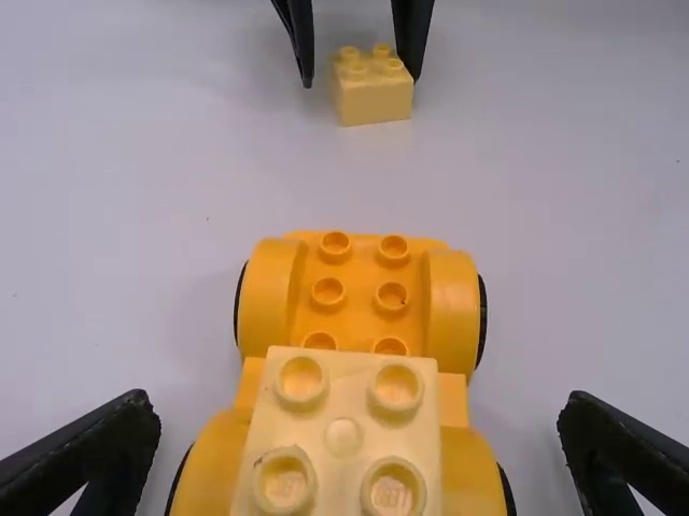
Operator: If the yellow car at x=361, y=291 stays put, does the top block at x=342, y=425 need a nudge closer to the camera or farther from the camera to meet it?
Robot: farther
Operator: If the robot picked up the top block at x=342, y=425, which way would it have to carry it in the image to reach the yellow car at x=361, y=291, down or up?
Robot: up
